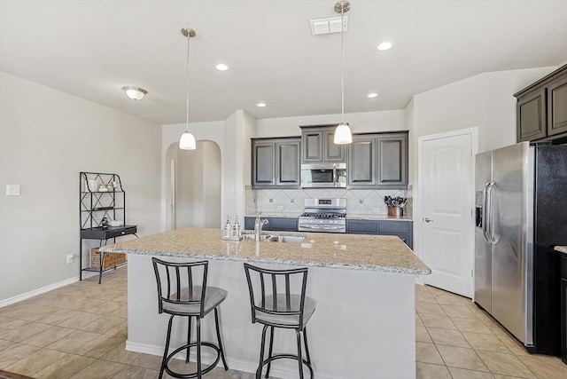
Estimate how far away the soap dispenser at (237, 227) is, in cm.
238.9
